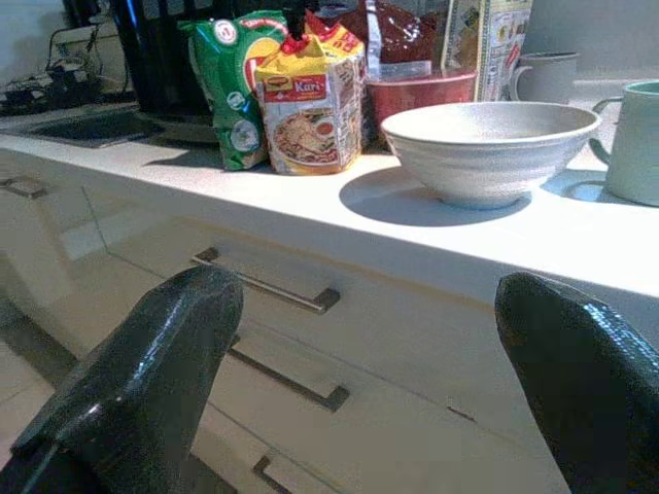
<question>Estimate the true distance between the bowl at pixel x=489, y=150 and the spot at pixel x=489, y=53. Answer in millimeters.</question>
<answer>396 millimeters</answer>
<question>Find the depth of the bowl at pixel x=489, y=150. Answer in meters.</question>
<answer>0.276 meters</answer>
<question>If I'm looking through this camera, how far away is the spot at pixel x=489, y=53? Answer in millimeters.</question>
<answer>589 millimeters</answer>
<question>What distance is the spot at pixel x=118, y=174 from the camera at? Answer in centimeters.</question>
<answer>54.2 centimeters</answer>
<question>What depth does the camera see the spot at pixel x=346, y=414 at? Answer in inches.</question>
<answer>18.3 inches</answer>
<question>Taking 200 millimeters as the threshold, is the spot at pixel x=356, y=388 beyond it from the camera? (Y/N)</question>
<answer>Y</answer>
